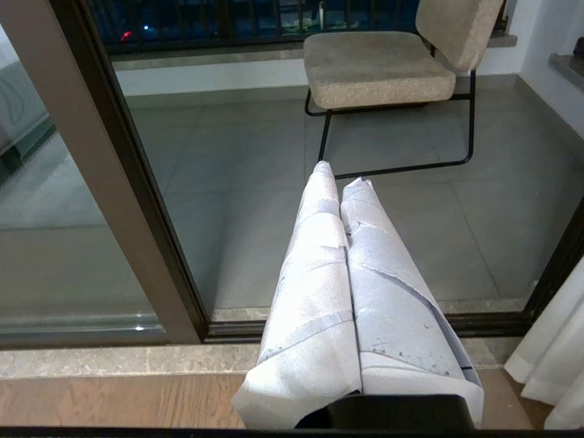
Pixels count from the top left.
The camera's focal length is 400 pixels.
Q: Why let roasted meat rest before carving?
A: Resting helps the meat keep its juices when it is cut.
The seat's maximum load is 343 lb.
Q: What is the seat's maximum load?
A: 343 lb
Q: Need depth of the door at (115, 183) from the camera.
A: The distance between the lens and the door at (115, 183) is 29.3 inches.
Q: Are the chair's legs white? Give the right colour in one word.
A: Black
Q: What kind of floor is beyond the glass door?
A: grey tiles
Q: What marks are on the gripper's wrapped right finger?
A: small dark specks
